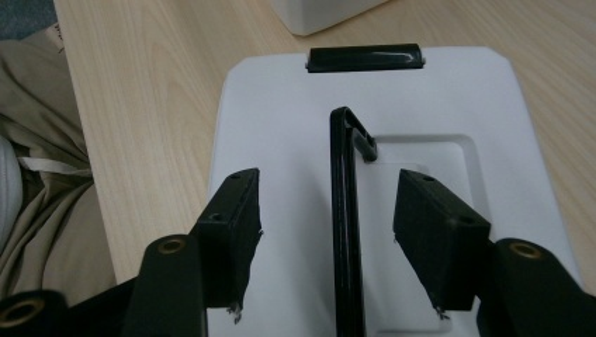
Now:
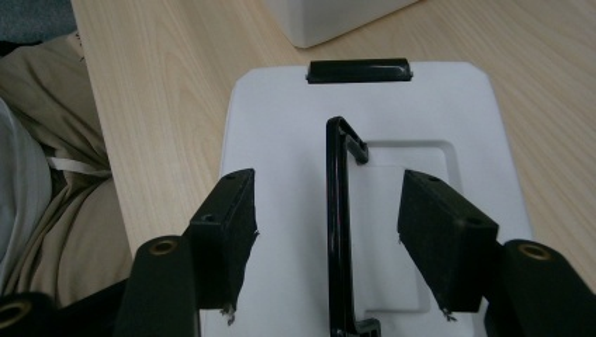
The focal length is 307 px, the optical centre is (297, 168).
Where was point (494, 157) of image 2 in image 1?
[518, 153]
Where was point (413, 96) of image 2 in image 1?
[426, 85]
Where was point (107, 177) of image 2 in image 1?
[92, 178]
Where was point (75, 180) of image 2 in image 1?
[54, 181]
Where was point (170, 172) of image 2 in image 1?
[157, 172]
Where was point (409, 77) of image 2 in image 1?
[421, 65]
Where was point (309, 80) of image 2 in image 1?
[310, 69]
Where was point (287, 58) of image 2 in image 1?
[285, 46]
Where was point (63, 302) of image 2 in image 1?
hidden
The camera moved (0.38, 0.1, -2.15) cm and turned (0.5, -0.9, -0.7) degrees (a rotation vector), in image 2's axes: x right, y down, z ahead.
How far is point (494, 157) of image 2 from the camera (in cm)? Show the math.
Match in image 1: (518, 153)
Lens distortion: small
With the camera's turn undone = (518, 153) rotated by (-0.5, 0.9, 0.7) degrees = (525, 158)
Parallax in x = 525 - 494 = 31 px
Pixels from centre = 525 - 297 = 228 px
Depth = (focal length · move right - pixels from centre · move ahead) / parallax = (307 · 0.38 - 228 · (-2.15)) / 31 = (116.66 - (-490.2)) / 31 = 606.86 / 31 = 19.6 cm
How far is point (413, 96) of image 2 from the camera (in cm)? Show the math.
Match in image 1: (426, 85)
Lens distortion: small
With the camera's turn undone = (426, 85) rotated by (-0.5, 0.9, 0.7) degrees = (432, 89)
Parallax in x = 432 - 413 = 19 px
Pixels from centre = 432 - 297 = 135 px
Depth = (focal length · move right - pixels from centre · move ahead) / parallax = (307 · 0.38 - 135 · (-2.15)) / 19 = (116.66 - (-290.25)) / 19 = 406.91 / 19 = 21.4 cm
